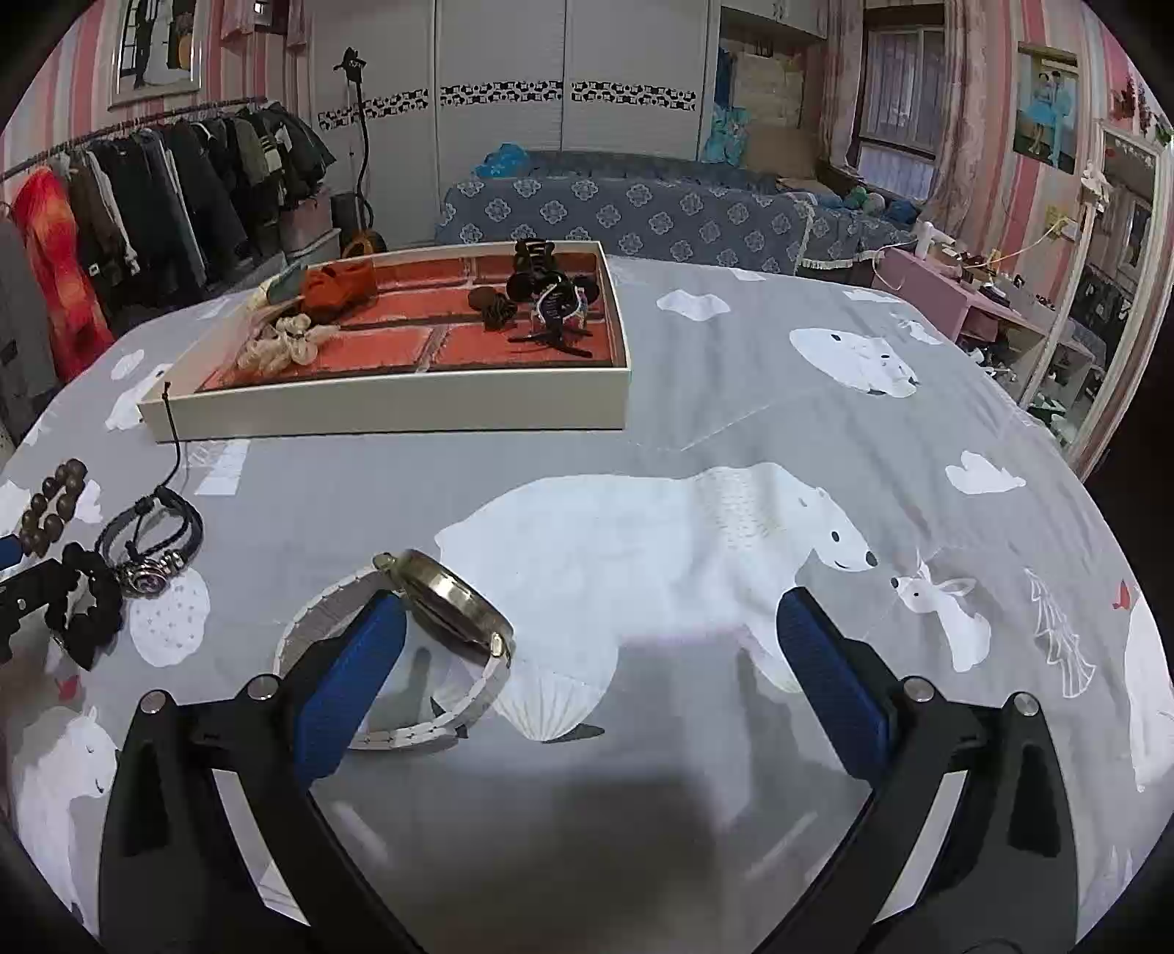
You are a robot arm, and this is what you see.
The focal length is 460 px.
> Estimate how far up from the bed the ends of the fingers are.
The tips are 2.5 centimetres up.
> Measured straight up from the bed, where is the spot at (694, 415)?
Its height is 0.0 centimetres.
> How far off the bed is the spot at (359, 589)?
It's 2.3 centimetres up.
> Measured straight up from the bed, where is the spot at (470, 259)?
Its height is 1.9 centimetres.
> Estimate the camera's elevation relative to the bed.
The camera is at 14.0 centimetres.
